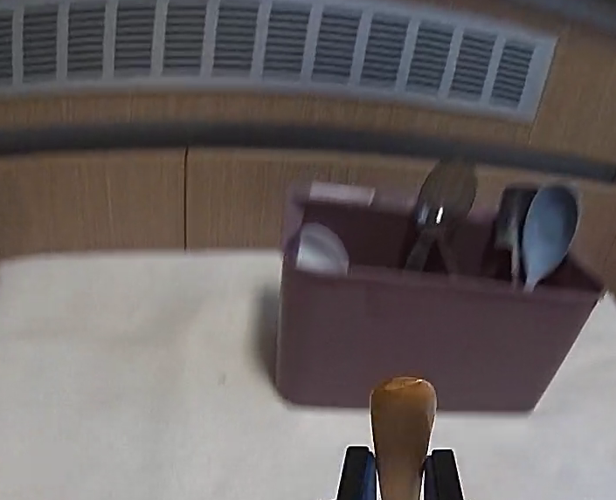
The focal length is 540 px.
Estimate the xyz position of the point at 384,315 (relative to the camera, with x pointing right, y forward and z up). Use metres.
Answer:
(0.040, 0.275, -0.034)

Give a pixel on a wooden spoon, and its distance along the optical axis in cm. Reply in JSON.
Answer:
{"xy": [401, 473], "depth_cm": 11.9}

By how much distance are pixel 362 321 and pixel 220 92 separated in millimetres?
216

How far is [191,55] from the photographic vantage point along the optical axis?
37.3 cm

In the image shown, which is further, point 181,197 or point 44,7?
point 181,197

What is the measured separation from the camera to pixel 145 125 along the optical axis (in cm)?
39.7

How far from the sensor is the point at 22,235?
1.387ft

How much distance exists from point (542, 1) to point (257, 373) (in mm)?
362

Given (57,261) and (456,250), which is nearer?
(456,250)

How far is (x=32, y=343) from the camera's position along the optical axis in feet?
1.114

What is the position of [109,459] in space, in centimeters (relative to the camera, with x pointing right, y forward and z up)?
(-11.5, 27.0, -11.2)

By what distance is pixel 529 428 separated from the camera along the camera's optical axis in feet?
1.039

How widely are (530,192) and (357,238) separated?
0.374 feet

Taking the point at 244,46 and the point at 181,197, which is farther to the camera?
the point at 181,197

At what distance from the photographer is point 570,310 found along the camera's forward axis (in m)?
0.276

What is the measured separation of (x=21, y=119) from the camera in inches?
14.67

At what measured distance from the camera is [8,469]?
0.831 ft

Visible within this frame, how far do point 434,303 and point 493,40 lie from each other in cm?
24.8
